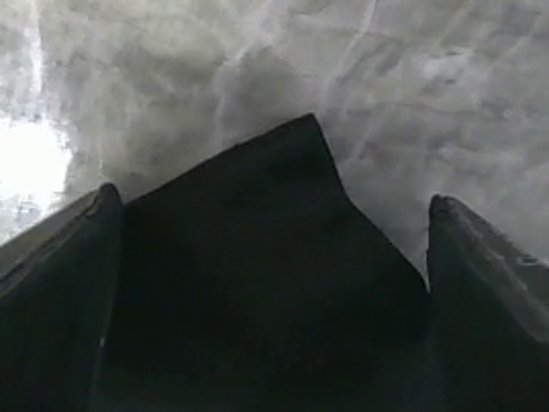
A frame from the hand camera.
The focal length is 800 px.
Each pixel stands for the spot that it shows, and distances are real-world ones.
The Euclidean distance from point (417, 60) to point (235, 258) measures 2 inches.
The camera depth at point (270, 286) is 6 inches.
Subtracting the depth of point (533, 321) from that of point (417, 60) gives 2 inches.
